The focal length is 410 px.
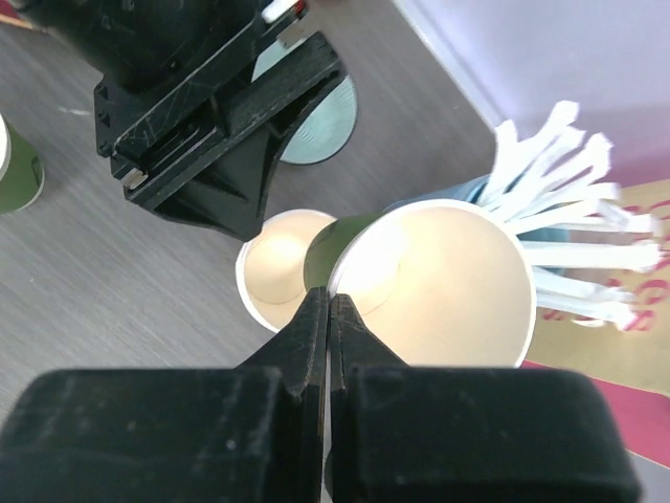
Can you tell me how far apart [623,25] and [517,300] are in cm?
33.1

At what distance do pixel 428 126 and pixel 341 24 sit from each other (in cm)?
14.2

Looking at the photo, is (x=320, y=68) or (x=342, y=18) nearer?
(x=320, y=68)

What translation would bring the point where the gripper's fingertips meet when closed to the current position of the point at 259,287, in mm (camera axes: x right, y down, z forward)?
(-50, 7, 130)

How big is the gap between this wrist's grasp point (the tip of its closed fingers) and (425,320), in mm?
75

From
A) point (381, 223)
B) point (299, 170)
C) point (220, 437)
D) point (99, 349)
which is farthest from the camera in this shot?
point (299, 170)

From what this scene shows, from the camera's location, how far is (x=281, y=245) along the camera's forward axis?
0.282 m

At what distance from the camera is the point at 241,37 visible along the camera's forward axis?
5.34 inches

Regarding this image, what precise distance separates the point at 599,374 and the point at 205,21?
0.304 m

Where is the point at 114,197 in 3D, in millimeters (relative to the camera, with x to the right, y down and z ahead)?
(-194, -47, 355)

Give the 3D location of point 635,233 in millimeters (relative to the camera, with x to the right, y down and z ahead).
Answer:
(205, -12, 277)

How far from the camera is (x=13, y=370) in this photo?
32.9 centimetres

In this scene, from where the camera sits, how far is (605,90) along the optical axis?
1.310 ft

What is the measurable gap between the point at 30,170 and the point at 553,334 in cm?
41.7

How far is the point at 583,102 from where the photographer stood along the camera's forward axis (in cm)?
42.5

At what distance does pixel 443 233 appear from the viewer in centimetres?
19.1

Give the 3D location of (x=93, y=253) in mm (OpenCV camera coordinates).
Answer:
(-209, 2, 349)

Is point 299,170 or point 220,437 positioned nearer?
point 220,437

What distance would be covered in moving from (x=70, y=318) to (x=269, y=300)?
0.621 ft

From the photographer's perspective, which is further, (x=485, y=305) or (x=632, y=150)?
(x=632, y=150)

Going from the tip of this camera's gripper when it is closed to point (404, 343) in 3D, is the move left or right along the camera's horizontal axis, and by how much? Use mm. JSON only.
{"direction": "right", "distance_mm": 36}

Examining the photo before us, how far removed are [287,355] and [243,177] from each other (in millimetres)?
131

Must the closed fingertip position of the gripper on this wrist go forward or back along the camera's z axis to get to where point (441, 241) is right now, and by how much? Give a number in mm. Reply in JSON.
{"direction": "forward", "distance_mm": 47}

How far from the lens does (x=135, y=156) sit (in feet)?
0.503

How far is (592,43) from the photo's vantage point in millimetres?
377

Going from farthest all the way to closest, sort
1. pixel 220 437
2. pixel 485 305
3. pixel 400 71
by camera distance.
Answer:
pixel 400 71
pixel 485 305
pixel 220 437

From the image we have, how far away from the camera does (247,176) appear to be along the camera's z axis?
0.198m
